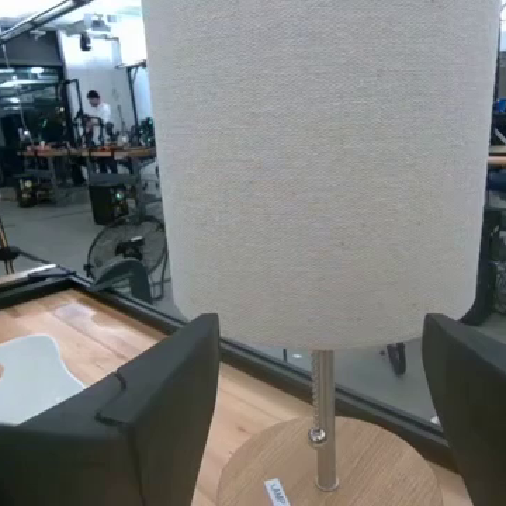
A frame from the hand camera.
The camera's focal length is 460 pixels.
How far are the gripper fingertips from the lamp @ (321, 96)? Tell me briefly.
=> 10.0cm from the fingertips.
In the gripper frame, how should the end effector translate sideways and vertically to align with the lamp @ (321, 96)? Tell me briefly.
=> It's 0.3cm right and 5.2cm up.
